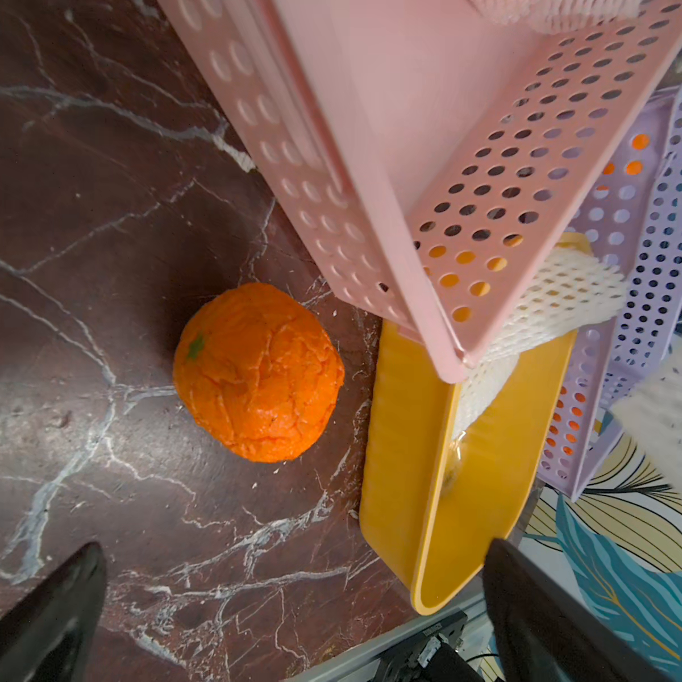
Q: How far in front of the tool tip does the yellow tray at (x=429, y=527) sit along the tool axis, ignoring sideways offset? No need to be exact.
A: Roughly 9 cm ahead of the tips.
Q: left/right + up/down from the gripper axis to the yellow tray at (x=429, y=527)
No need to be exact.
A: To center the yellow tray at (x=429, y=527) on the tool axis, the gripper moves 8 cm to the right and 10 cm down.
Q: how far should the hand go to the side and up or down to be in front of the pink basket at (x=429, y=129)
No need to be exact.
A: 8 cm to the right and 9 cm up to line up with the pink basket at (x=429, y=129).
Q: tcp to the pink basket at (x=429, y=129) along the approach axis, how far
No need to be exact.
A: Looks like 19 cm.
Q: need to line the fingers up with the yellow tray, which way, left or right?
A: The yellow tray? right.
